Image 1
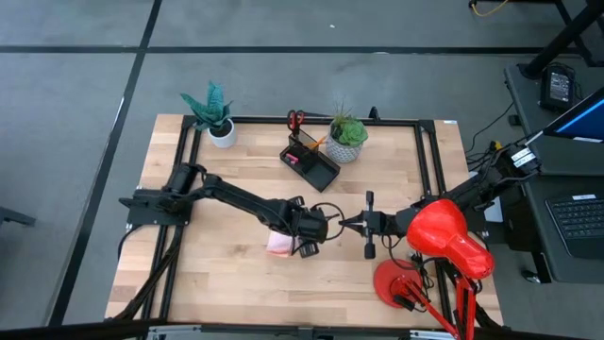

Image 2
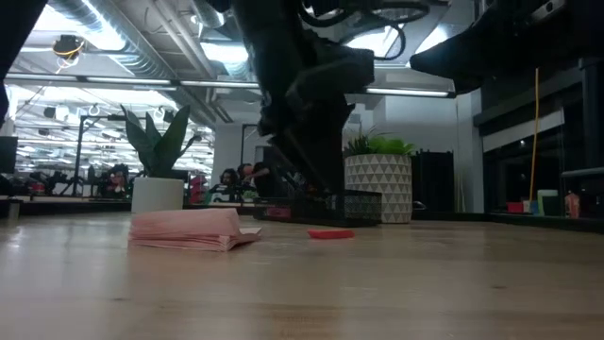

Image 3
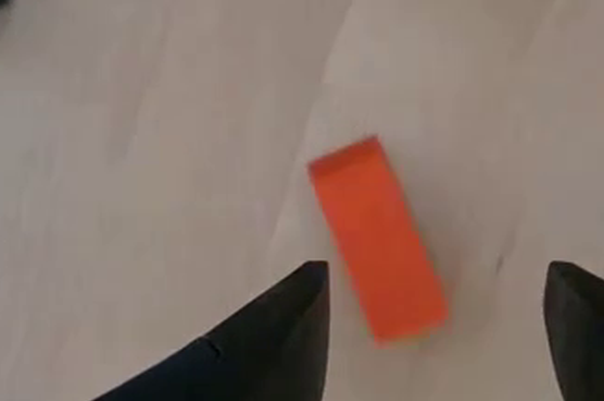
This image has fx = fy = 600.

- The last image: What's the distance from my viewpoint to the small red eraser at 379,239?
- ~0.148 m
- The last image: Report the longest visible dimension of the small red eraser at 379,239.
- ~0.051 m
